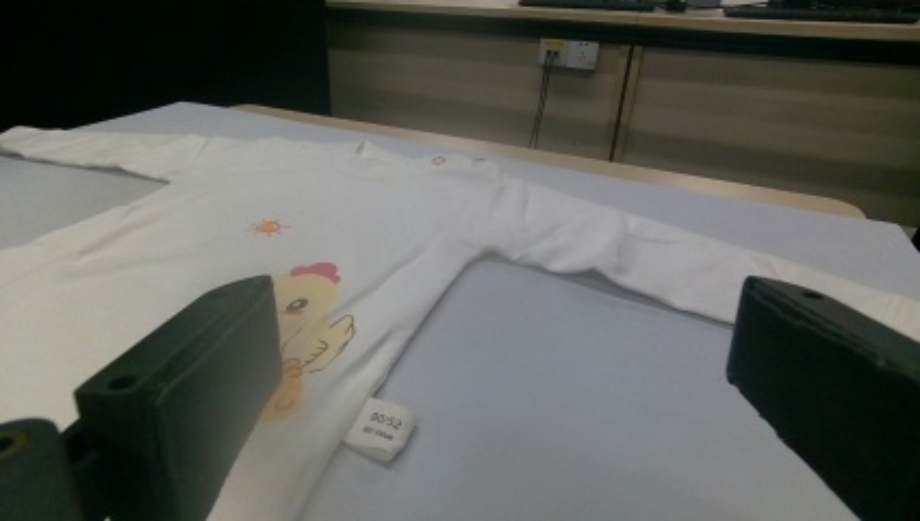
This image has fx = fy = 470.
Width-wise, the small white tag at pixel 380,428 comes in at 0.022 m.
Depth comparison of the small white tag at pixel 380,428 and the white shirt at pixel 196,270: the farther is the white shirt.
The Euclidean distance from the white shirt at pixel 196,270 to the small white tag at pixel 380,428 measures 0.169 m.
